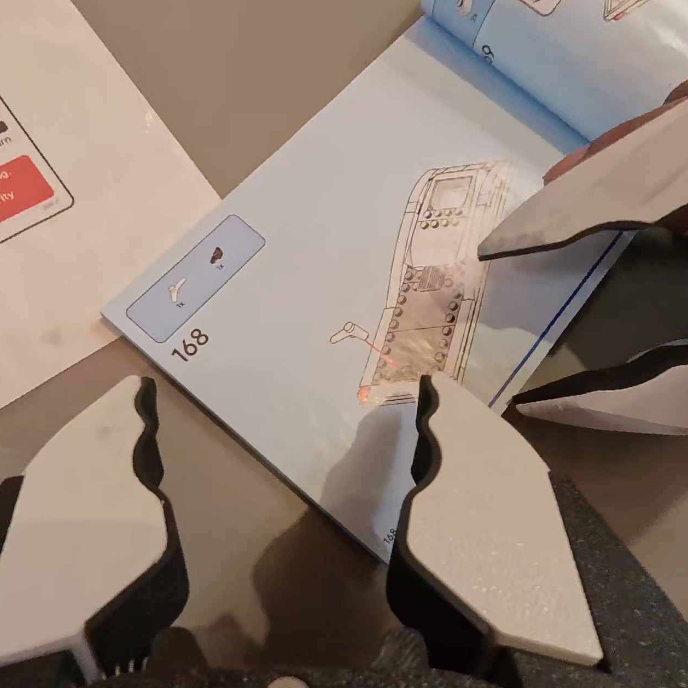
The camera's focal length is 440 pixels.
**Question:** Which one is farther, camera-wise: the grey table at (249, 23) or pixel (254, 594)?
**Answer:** the grey table at (249, 23)

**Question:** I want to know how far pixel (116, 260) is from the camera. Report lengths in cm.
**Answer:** 15.4 centimeters

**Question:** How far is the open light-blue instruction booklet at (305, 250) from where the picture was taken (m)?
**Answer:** 0.169 meters

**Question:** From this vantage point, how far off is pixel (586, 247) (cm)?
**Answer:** 19.5 centimeters

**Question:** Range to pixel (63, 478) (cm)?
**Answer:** 7.7 centimeters

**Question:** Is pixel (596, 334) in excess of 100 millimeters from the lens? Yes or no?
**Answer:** yes

